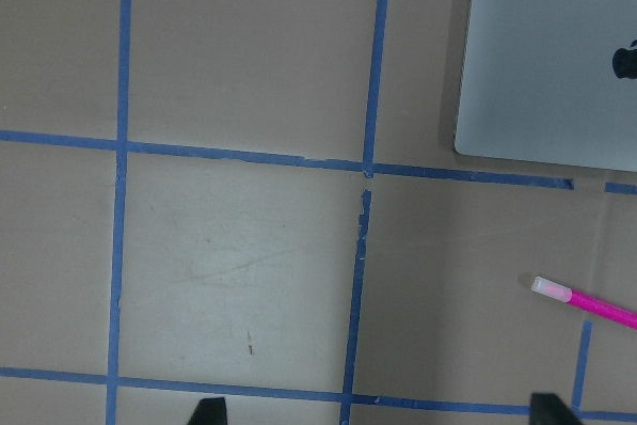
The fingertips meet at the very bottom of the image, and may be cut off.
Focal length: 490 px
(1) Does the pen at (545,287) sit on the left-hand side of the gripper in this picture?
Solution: No.
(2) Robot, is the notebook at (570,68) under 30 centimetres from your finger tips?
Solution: No.
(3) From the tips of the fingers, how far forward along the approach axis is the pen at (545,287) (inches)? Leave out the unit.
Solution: 13.1
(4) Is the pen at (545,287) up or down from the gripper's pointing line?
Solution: down
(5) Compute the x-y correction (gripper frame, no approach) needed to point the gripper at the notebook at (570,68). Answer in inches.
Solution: right 8.2 / up 6.9
